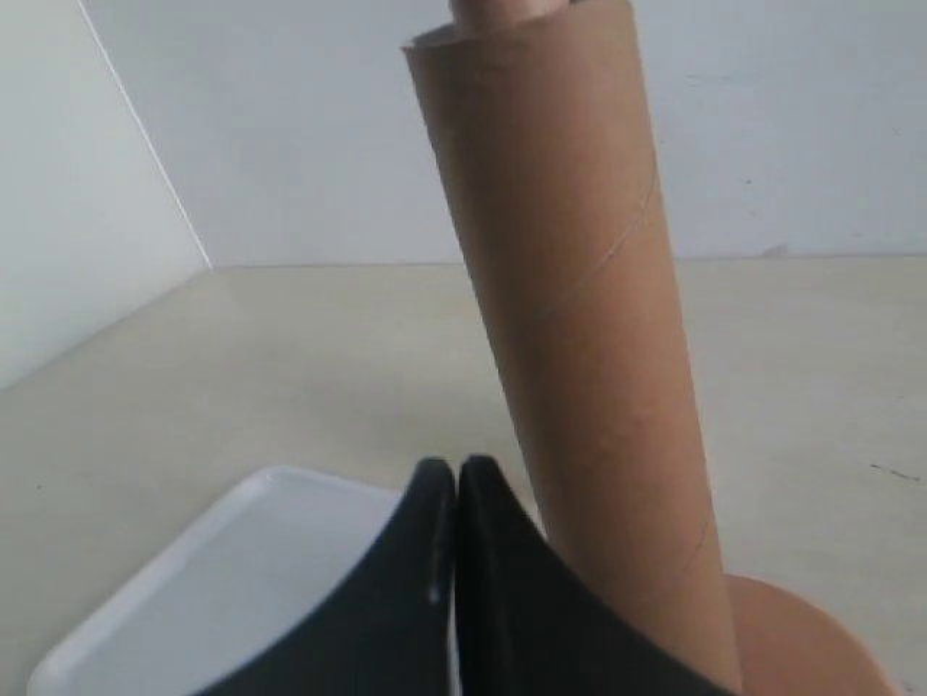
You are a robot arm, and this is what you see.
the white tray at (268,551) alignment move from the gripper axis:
11.6cm left; 21.8cm down
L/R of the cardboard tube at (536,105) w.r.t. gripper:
Right
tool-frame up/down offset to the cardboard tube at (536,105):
6.2cm up
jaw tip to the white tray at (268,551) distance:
36.2cm
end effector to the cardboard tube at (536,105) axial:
4.6cm
